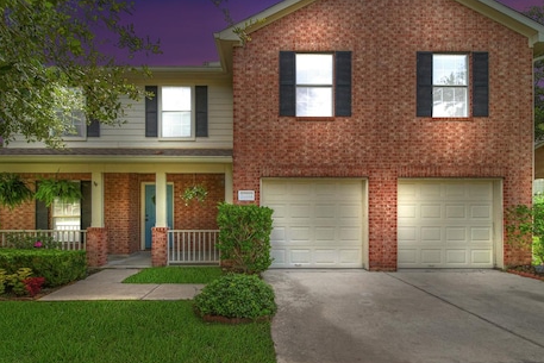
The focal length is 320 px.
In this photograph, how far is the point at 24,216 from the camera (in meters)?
10.5

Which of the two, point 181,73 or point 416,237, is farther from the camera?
point 181,73

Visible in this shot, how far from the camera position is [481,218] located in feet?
28.3

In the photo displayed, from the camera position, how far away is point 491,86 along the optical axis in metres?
8.65

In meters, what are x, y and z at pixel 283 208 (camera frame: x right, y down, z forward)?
(0.30, 0.73, 8.39)

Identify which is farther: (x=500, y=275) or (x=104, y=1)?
(x=500, y=275)

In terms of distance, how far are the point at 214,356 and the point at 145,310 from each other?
2061 millimetres

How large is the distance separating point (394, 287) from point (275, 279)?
2.56 m

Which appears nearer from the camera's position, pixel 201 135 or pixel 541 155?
pixel 201 135

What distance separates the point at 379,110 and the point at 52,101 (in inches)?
278

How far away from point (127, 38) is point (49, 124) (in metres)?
2.29

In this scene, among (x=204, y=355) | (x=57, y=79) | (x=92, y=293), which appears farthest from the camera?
(x=92, y=293)

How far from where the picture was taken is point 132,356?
3459 mm

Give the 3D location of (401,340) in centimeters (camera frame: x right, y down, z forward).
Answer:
(167, 206, 413)

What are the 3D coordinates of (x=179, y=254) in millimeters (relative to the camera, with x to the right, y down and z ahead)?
(-2784, 2178, 9415)

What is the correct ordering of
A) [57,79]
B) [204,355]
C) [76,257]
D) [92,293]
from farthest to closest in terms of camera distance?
[76,257]
[92,293]
[57,79]
[204,355]

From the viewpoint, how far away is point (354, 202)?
27.9 feet

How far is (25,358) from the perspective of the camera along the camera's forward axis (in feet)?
11.1

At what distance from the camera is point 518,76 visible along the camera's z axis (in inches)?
343

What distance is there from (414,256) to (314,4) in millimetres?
7011

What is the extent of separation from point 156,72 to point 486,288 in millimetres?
10253

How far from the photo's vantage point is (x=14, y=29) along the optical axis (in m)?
3.67

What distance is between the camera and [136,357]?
3.44 m
